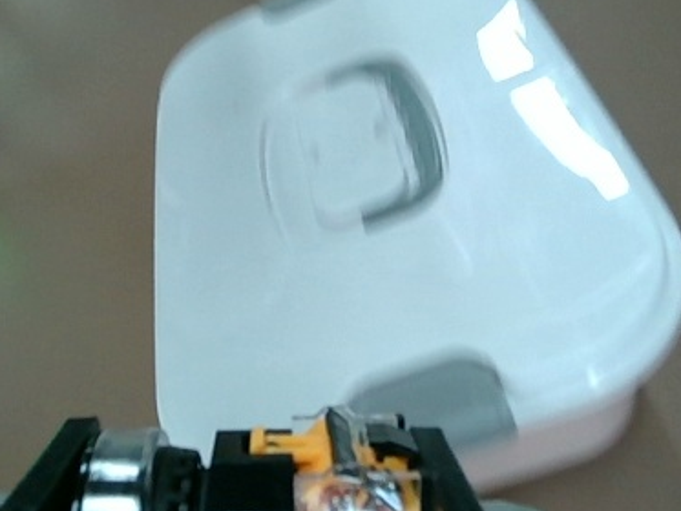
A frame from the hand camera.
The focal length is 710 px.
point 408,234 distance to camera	32.2 centimeters.
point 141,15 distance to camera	84.4 centimeters.
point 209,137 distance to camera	40.2 centimeters.
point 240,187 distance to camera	37.4 centimeters.
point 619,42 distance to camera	55.2 centimeters.
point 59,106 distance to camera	79.3 centimeters.
